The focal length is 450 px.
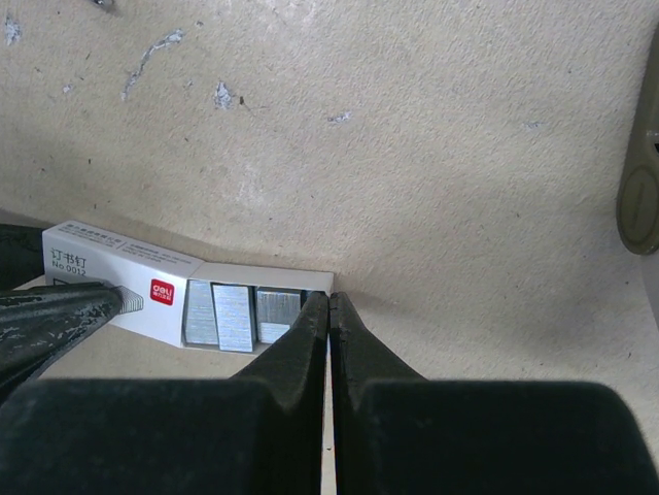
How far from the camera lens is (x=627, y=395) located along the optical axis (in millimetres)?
153

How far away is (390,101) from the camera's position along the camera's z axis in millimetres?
129

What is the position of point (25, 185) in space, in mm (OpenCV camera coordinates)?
(-112, -23, 164)

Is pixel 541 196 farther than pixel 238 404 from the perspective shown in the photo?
Yes

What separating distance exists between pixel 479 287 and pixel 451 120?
2.16 inches

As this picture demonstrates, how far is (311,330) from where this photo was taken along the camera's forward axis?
10.6 cm

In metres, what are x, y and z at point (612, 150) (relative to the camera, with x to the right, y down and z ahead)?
(0.079, -0.027, 0.123)

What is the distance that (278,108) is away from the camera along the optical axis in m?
0.14

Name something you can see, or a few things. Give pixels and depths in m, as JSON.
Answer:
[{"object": "stapler", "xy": [647, 195], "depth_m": 0.110}]

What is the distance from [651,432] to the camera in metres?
0.16

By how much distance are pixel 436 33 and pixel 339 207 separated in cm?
5.7

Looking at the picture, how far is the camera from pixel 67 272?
0.520 ft

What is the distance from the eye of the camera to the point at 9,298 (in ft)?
0.41

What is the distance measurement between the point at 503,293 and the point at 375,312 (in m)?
0.04

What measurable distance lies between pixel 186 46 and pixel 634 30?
12.1 cm

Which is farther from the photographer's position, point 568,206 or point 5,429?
point 568,206

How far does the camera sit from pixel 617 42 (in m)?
0.11

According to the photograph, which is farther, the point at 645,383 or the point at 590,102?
the point at 645,383
